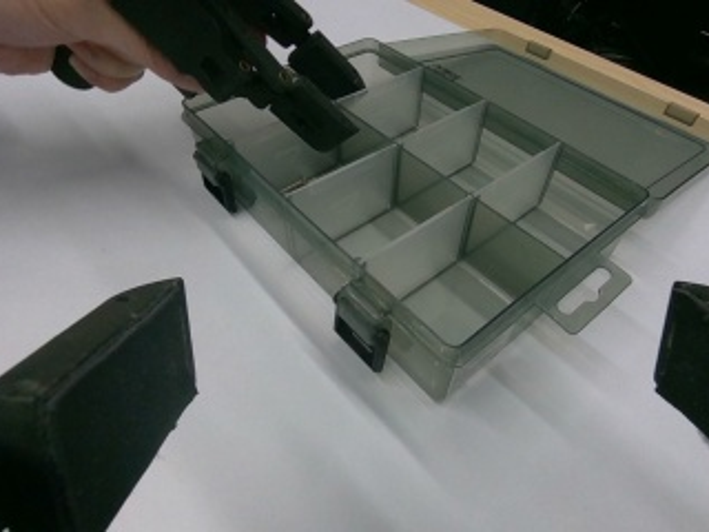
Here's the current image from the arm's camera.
Input: Compute the depth of the box near column 446, row 222 in camera coordinates. No need to be exact. Say it as you would aloud.
Output: One hundred ninety-nine millimetres.
Input: Find the depth of the surface at column 619, row 189. No need to be exact. Say it as you would aloud.
Output: Two hundred fourteen millimetres.
Input: Between the surface at column 45, row 271 and the surface at column 21, row 497, what's closest to the camera?
Output: The surface at column 21, row 497.
